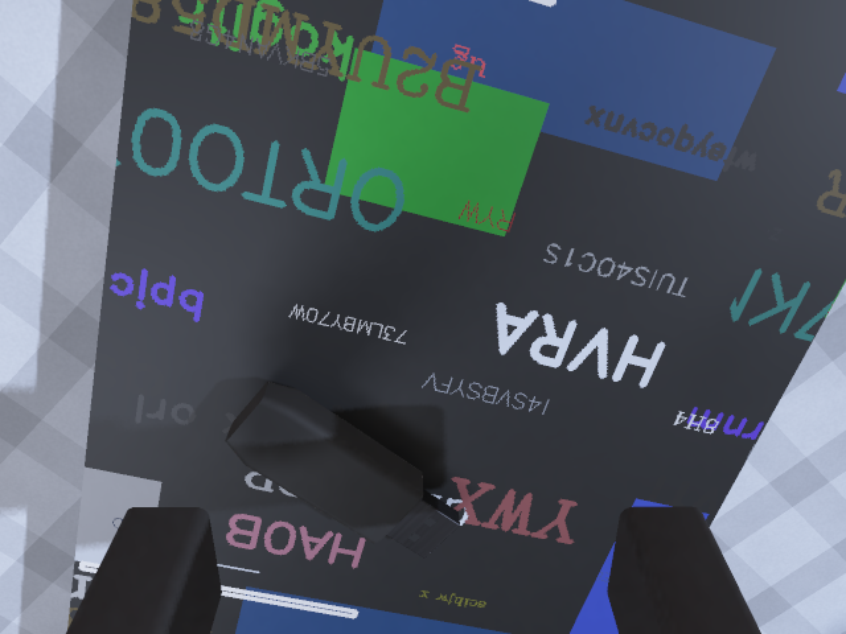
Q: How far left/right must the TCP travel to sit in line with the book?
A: Right by 0.9 centimetres
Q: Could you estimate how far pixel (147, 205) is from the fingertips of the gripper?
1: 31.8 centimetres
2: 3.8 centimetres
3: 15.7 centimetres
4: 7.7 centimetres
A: 4
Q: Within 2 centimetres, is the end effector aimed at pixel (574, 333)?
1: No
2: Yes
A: 1
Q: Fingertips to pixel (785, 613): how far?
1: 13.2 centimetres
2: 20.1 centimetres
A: 1
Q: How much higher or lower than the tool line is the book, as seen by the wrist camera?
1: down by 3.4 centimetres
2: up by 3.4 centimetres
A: 2
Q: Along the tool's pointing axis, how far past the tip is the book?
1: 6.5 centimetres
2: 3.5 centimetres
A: 2
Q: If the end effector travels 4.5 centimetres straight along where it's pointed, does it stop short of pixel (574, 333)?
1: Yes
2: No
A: 2
